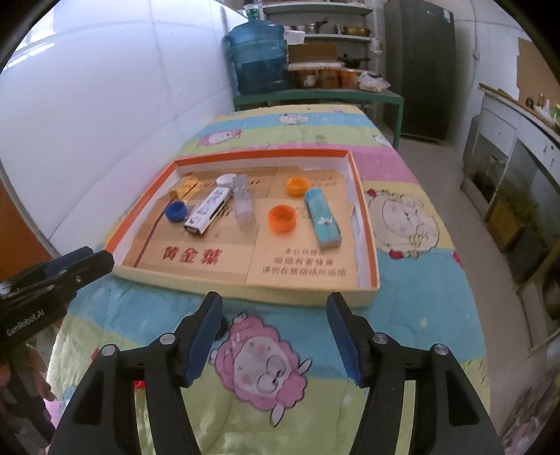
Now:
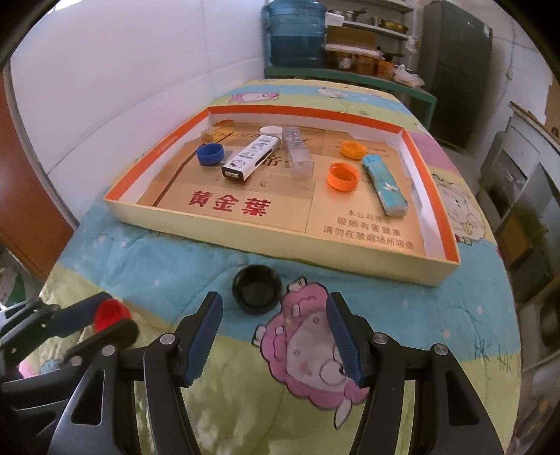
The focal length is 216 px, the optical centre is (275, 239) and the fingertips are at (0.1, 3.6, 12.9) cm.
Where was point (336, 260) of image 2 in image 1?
[269, 297]
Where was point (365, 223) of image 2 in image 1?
[299, 258]
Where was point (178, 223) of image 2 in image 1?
[153, 278]
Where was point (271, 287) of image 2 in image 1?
[219, 321]
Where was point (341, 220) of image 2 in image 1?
[278, 259]
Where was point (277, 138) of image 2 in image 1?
[228, 188]
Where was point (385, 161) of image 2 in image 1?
[327, 192]
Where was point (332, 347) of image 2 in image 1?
[266, 363]
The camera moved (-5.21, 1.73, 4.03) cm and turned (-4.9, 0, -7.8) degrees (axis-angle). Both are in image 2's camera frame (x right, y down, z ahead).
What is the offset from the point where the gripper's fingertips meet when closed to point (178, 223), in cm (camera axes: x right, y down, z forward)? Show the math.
Match in image 1: (153, 278)
Lens distortion: too large to triangulate
Estimated depth ≈ 14.6 cm
Right of the camera ≈ -7.1 cm
Down from the camera ≈ -1.2 cm
Offset = (right, down, depth) − fingertips = (-7.1, -1.2, 14.6) − (0.1, 3.6, 12.9) = (-7.2, -4.8, 1.7) cm
Between the fingers? no
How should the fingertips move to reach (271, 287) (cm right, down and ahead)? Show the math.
Match in image 1: (219, 321)
Lens distortion: too large to triangulate
Estimated depth ≈ 12.8 cm
Right of the camera = (x − centre x) × depth / focal length = (271 − 275) × 12.8 / 216 = -0.2 cm
Down from the camera = (y − centre y) × depth / focal length = (287 − 239) × 12.8 / 216 = 2.8 cm
Offset = (right, down, depth) − fingertips = (-0.2, 2.8, 12.8) − (0.1, 3.6, 12.9) = (-0.3, -0.8, -0.1) cm
Between the fingers? yes
